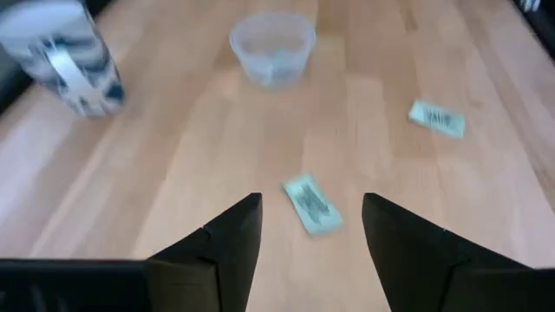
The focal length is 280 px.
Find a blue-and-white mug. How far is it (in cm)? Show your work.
Location: (50, 38)
Edges: (32, 75), (101, 39)
Apparent size = sqrt((101 - 32)^2 + (75 - 39)^2) = 78 px
Physical size: about 7.6 cm
Depth = focal length * physical size / apparent size = 280 * 7.6 / 78 = 27.3 cm
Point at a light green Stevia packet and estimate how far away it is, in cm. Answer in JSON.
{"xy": [428, 115], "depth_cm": 33.0}
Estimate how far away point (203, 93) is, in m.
0.366
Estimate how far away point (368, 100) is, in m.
0.350
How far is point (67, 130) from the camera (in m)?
0.333
